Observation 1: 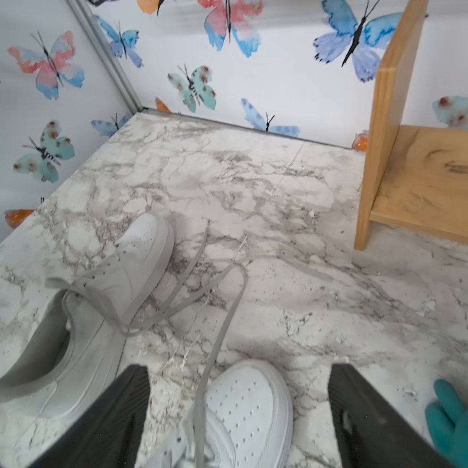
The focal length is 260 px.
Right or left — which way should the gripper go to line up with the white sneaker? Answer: left
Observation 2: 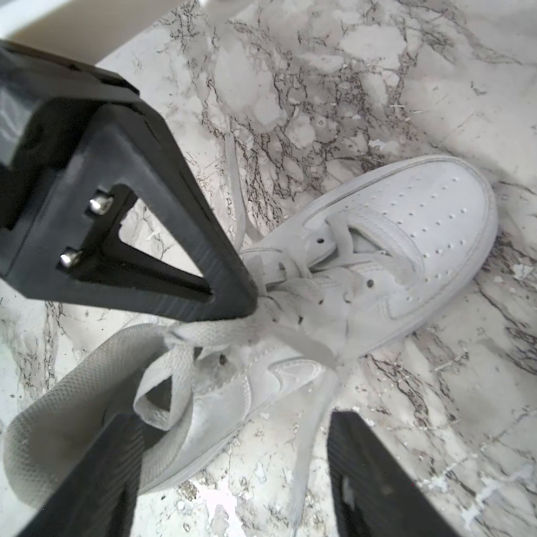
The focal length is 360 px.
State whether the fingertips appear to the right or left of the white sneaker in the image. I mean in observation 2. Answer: left
